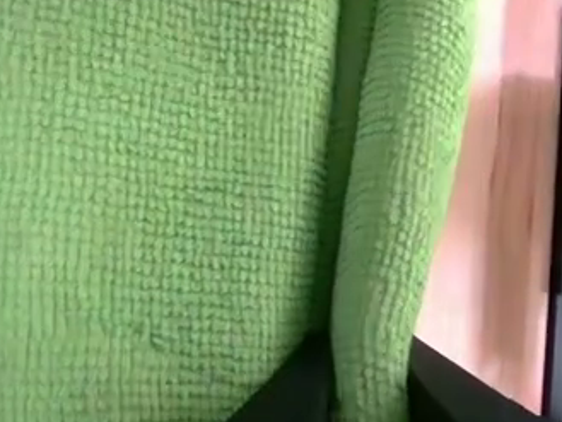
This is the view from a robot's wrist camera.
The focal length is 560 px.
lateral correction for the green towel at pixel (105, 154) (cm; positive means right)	-4.4
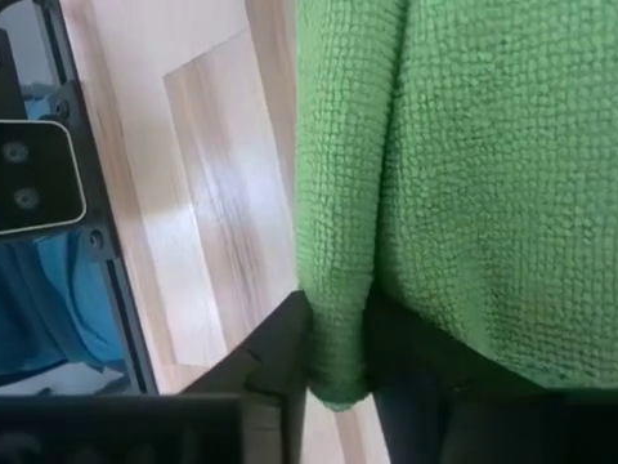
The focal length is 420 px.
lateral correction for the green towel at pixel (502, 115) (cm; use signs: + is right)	3.0
